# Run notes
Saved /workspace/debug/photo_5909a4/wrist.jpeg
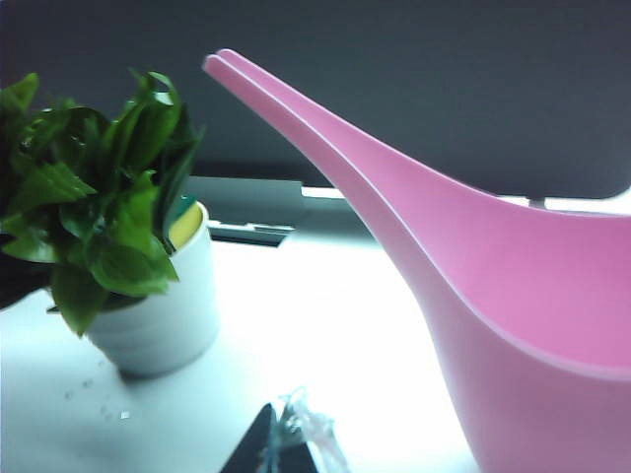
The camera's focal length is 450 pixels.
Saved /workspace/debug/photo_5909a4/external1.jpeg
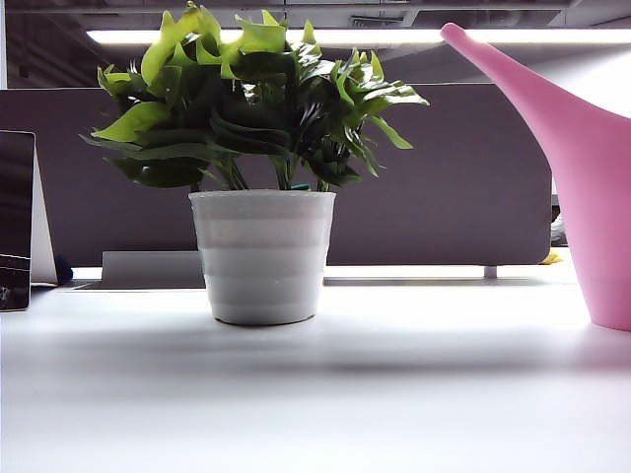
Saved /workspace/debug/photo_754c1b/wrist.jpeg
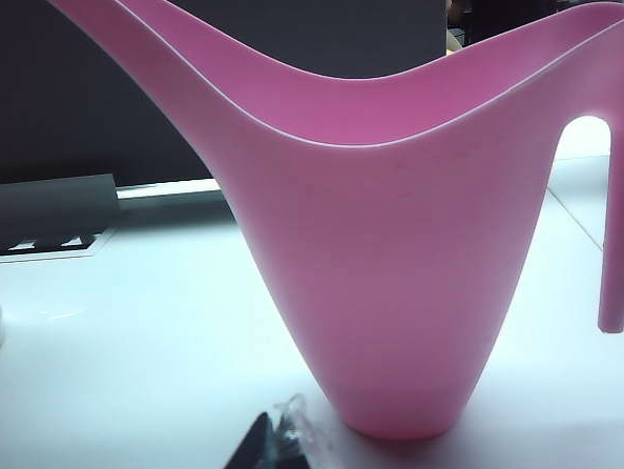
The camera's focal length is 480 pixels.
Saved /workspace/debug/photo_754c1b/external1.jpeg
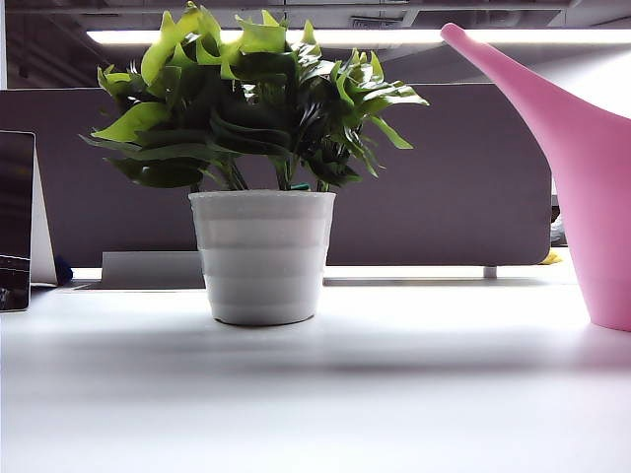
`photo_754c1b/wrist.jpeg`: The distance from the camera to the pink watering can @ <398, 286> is 0.19 m.
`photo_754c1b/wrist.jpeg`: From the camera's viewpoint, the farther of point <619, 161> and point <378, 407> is point <378, 407>.
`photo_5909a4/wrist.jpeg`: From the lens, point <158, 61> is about 0.67 m away.
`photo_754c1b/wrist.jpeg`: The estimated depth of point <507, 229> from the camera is 0.19 m.
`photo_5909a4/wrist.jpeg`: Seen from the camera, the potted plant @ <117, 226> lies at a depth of 0.32 m.
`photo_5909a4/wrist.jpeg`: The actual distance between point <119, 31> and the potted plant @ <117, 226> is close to 0.48 m.
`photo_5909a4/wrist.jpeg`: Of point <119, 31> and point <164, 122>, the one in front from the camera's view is point <164, 122>.
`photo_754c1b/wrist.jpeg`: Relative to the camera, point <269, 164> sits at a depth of 0.17 m.
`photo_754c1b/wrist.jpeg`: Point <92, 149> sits 0.62 m from the camera.
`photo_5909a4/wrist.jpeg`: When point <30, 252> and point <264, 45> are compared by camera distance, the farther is point <264, 45>.
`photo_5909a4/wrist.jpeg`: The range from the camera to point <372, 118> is 0.59 m.
